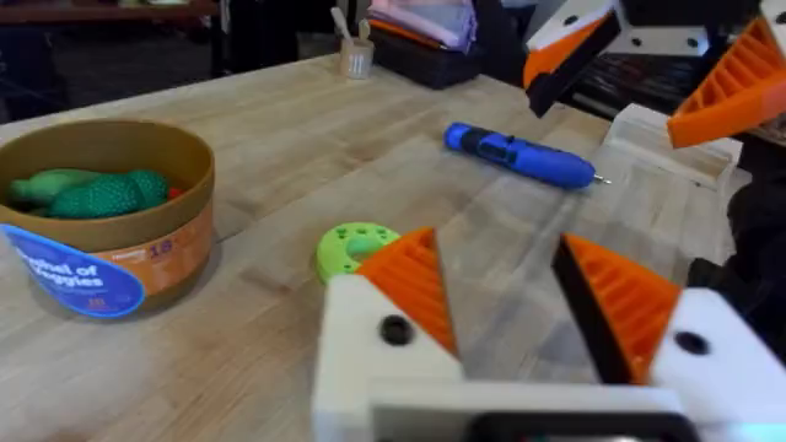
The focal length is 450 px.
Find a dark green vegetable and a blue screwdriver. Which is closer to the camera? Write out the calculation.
Dark green vegetable: pixel (113, 194), depth ≈ 28.4 cm
Blue screwdriver: pixel (522, 155), depth ≈ 60.6 cm
Depths: 28.4 < 60.6
Closer: dark green vegetable
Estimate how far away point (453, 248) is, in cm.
46.7
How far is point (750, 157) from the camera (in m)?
1.413
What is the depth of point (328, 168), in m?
0.554
